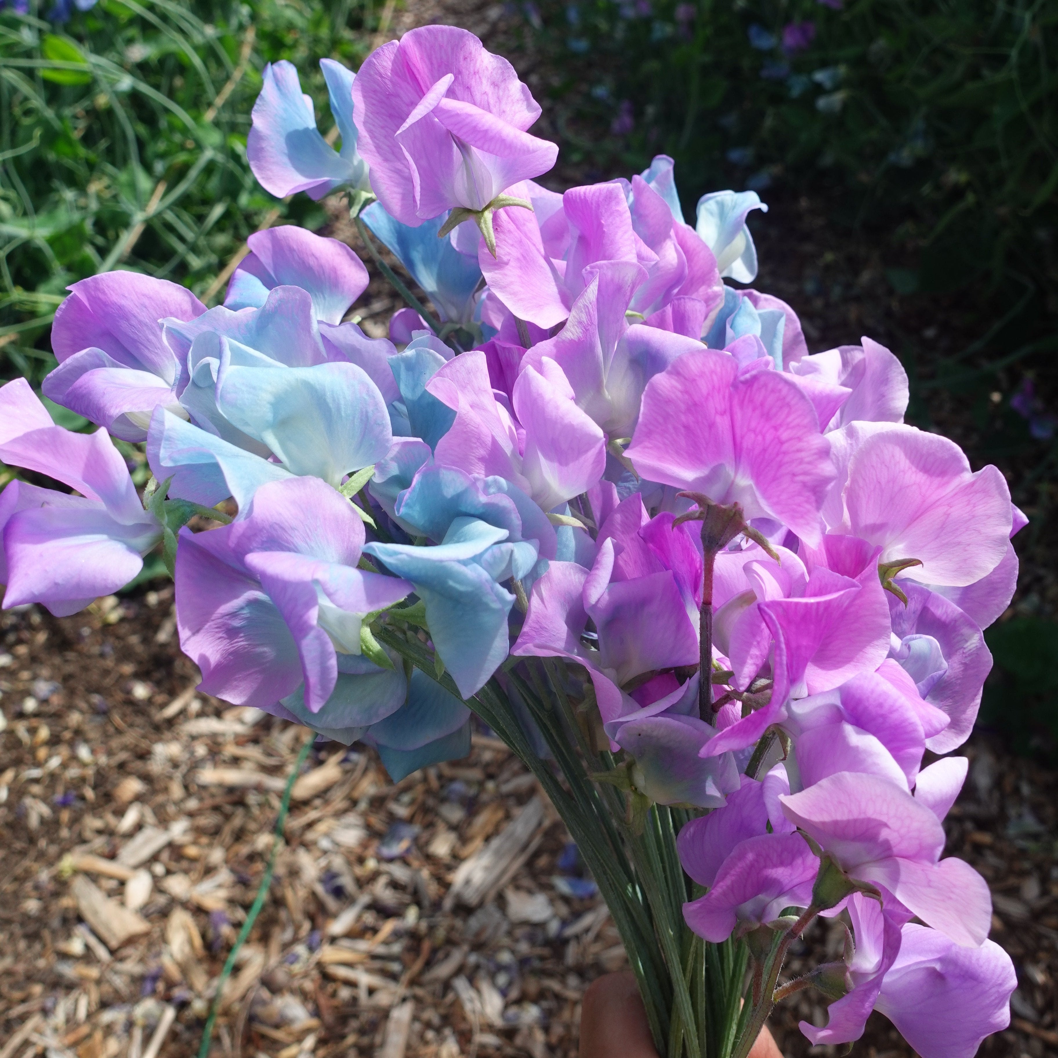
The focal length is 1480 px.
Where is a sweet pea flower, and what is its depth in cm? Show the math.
Location: (278, 431)
Opposite edges: (149, 462), (384, 405)
Apparent size = sqrt((384 - 149)^2 + (462 - 405)^2) = 242 px
Physical size: about 4.6 cm
Distance = focal length * physical size / apparent size = 1480 * 4.6 / 242 = 28.1 cm
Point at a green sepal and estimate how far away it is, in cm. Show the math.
Location: (175, 517)
Opposite edges: (166, 478), (174, 573)
Apparent size = sqrt((174 - 166)^2 + (573 - 478)^2) = 95 px
Physical size: about 1.8 cm
Distance = focal length * physical size / apparent size = 1480 * 1.8 / 95 = 28.0 cm
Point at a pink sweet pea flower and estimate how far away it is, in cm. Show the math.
Location: (735, 440)
Opposite edges: (646, 389), (824, 491)
Apparent size = sqrt((824 - 646)^2 + (491 - 389)^2) = 205 px
Physical size: about 3.8 cm
Distance = focal length * physical size / apparent size = 1480 * 3.8 / 205 = 27.4 cm
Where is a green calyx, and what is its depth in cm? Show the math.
Location: (722, 524)
Opposite edges: (676, 494), (780, 560)
Apparent size = sqrt((780 - 676)^2 + (560 - 494)^2) = 123 px
Physical size: about 2.3 cm
Distance = focal length * physical size / apparent size = 1480 * 2.3 / 123 = 27.7 cm
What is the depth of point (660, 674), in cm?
30.3
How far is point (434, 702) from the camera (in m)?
0.324
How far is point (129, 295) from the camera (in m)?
0.310
